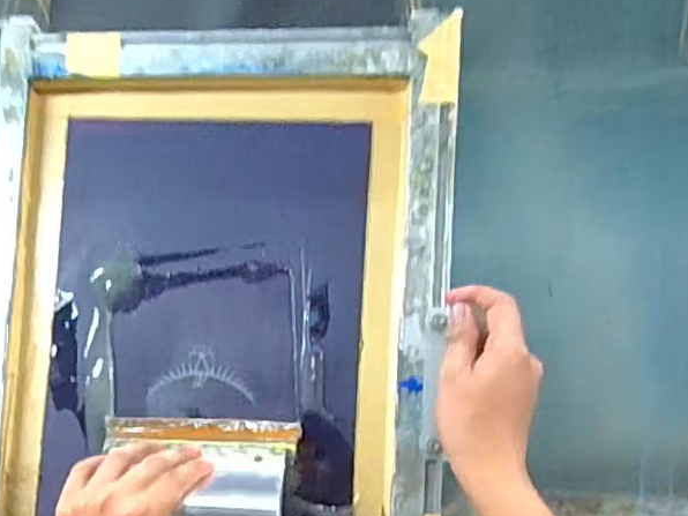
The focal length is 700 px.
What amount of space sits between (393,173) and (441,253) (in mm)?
86

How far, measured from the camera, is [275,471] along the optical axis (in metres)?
0.509

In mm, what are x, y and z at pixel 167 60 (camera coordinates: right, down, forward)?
(-156, -167, 627)

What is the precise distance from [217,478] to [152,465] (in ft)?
0.167

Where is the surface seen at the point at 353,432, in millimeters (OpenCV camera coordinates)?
(6, 147, 580)

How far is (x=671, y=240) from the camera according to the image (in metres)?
0.628

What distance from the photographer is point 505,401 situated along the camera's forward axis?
0.496 meters

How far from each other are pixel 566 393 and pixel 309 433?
0.211 m

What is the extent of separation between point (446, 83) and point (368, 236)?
136 mm

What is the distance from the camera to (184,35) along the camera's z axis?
0.632 metres

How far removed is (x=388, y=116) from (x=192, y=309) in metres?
0.233

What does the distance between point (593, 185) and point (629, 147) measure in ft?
0.146

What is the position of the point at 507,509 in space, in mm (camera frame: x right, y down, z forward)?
(100, 159, 444)

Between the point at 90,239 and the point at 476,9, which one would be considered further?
the point at 476,9

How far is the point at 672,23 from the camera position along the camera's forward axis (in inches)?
27.32

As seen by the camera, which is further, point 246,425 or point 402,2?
point 402,2

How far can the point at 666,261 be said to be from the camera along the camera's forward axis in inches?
24.56

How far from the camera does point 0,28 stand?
0.624 metres

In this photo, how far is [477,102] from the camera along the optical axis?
26.61 inches

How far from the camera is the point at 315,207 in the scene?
2.065 feet

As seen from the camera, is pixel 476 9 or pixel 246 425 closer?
pixel 246 425
